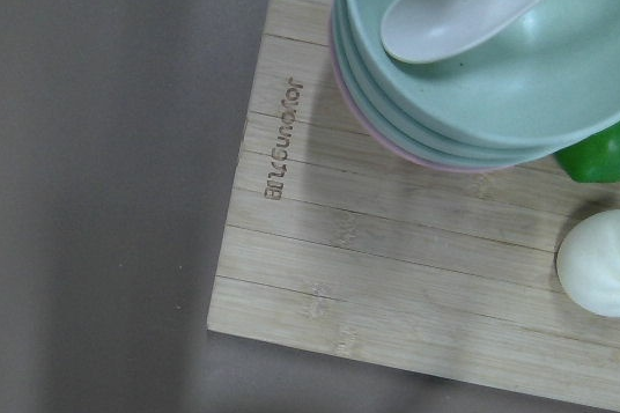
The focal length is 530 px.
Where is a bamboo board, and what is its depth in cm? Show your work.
Pixel: (366, 255)
Edge pixels: (240, 154), (577, 220)
Apparent size = sqrt((577 - 240)**2 + (220 - 154)**2) = 343 px
Actual size ~ 20.1 cm
Depth = focal length * actual size / apparent size = 530 * 20.1 / 343 = 31.1 cm
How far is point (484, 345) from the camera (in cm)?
31.9
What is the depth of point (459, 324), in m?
0.318
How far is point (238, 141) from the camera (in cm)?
32.6
